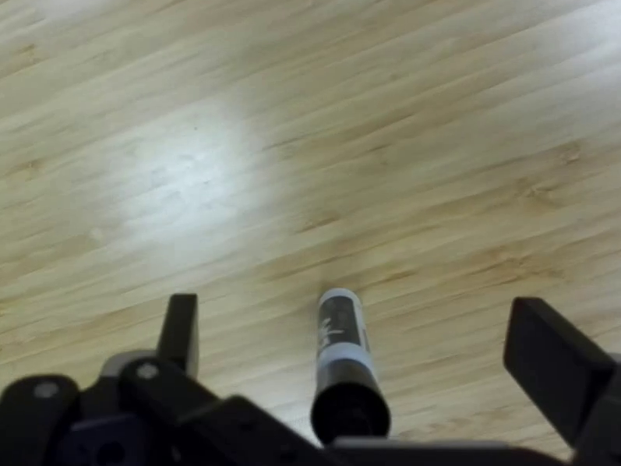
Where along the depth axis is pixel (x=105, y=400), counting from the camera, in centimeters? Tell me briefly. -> In this image, the depth of pixel (x=105, y=400) is roughly 10.9 centimeters.
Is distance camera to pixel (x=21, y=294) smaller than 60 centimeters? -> Yes
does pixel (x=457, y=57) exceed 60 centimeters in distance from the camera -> No
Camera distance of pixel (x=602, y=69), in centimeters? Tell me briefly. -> The estimated depth of pixel (x=602, y=69) from the camera is 22.7 centimeters.
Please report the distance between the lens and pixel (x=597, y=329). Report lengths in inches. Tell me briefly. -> The estimated depth of pixel (x=597, y=329) from the camera is 9.4 inches.
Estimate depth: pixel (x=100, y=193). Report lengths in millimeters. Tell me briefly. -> Pixel (x=100, y=193) has a depth from the camera of 242 millimeters.
